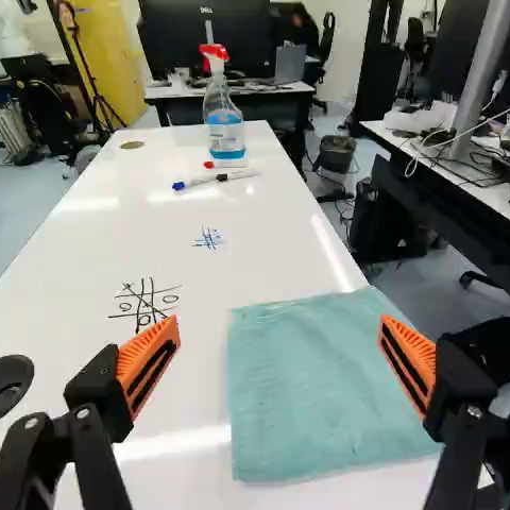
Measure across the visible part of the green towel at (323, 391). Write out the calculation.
Real size ~ 19.5 cm
Endpoints: (308, 297), (336, 471)
Size in the image = sqrt((336 - 308)**2 + (471 - 297)**2) = 176 px
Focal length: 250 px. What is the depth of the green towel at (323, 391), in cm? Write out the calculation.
Depth = focal length * real size / size in the image = 250 * 19.5 / 176 = 27.7 cm
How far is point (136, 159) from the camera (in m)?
0.79
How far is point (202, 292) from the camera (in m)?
0.40
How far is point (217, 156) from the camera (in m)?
0.78
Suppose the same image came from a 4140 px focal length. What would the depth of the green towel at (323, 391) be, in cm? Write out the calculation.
Depth = focal length * real size / size in the image = 4140 * 19.5 / 176 = 458.7 cm
